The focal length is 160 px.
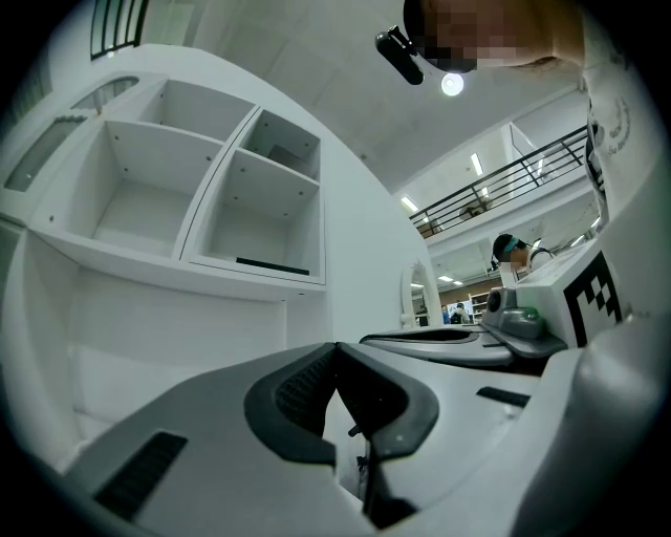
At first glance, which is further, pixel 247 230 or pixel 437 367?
pixel 247 230

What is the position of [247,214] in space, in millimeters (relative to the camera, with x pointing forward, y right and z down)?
(509, -317, -190)

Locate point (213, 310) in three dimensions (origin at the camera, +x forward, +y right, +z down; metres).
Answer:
(0.382, -0.355, 0.126)

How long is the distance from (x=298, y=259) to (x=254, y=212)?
23.7 cm

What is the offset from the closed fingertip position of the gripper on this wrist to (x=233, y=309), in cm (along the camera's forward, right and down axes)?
(30.8, -31.7, 7.4)

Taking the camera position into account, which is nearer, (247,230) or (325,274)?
(325,274)

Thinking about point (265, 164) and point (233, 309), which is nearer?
point (265, 164)

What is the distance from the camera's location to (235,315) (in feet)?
1.375

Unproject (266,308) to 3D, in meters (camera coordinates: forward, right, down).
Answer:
(0.483, -0.227, 0.135)

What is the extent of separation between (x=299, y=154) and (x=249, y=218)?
35.1 cm

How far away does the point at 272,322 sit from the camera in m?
0.483

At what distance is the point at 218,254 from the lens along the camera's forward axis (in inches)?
17.10

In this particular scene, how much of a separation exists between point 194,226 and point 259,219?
0.334 m

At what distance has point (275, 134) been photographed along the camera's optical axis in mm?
492

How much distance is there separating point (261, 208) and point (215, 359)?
1.601 feet

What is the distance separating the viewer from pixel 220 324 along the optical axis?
38.6 centimetres

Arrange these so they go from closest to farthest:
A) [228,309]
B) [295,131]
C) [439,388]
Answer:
[439,388], [228,309], [295,131]

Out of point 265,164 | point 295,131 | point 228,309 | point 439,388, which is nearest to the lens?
point 439,388

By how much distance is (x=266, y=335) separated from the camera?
0.460 metres

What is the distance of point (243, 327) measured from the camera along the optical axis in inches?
16.69

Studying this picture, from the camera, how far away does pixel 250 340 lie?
0.423m

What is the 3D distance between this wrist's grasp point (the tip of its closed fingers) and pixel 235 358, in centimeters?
45.7

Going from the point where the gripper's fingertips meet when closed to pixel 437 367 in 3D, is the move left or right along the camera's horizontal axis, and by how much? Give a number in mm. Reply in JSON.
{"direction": "right", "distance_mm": 40}

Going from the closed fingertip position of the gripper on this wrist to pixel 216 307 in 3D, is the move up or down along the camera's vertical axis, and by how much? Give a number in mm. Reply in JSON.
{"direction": "down", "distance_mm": 64}

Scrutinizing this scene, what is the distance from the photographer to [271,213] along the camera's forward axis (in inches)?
20.30

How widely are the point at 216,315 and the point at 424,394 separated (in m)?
0.518

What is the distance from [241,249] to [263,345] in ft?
1.066
